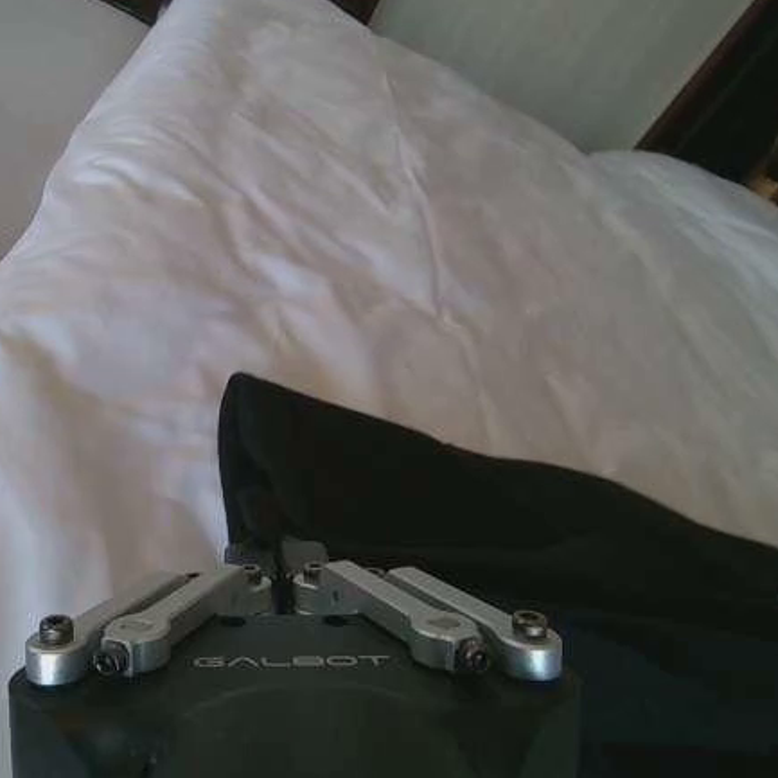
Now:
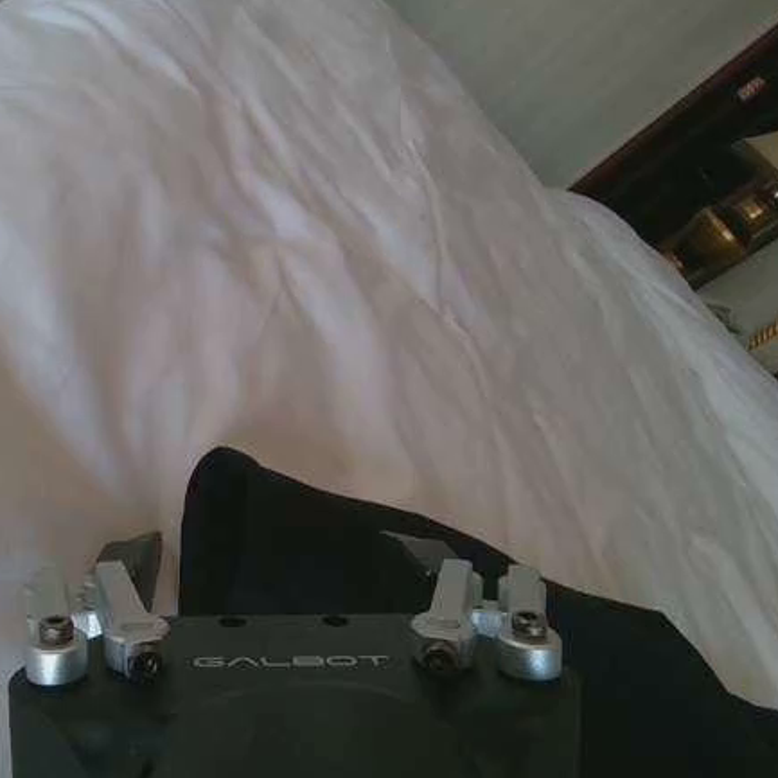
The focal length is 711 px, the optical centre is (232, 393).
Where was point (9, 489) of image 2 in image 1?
[105, 495]
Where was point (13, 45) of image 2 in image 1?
[64, 212]
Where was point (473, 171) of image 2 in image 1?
[487, 173]
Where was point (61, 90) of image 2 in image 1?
[99, 238]
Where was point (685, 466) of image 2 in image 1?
[754, 391]
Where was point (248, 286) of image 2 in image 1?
[255, 337]
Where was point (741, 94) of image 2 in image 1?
out of view
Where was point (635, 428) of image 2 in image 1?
[683, 367]
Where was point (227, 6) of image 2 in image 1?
[222, 115]
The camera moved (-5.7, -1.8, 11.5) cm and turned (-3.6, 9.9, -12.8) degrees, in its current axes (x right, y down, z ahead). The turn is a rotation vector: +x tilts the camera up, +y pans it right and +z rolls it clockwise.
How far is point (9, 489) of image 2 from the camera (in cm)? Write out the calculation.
Same point in image 1: (105, 495)
Lens distortion: small
Without the rotation = (105, 495) rotated by (3.6, -9.9, 12.8) degrees = (-41, 408)
Disparity in y = 408 - 489 = -81 px
Pixels from centre = 408 - 393 = 15 px
Depth = (focal length * move down - pixels from centre * move ahead) / disparity = (711 * (-1.8) - 15 * 11.5) / (-81) = (-1279.8 - 172.5) / (-81) = -1452.3 / (-81) = 17.9 cm
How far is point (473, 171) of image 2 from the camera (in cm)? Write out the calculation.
Same point in image 1: (487, 173)
Lens distortion: small
Without the rotation = (487, 173) rotated by (3.6, -9.9, 12.8) degrees = (405, 183)
Disparity in x = 405 - 473 = -68 px
Pixels from centre = 405 - 232 = 173 px
Depth = (focal length * move right - pixels from centre * move ahead) / disparity = (711 * (-5.7) - 173 * 11.5) / (-68) = (-4052.7 - 1989.5) / (-68) = -6042.2 / (-68) = 88.9 cm
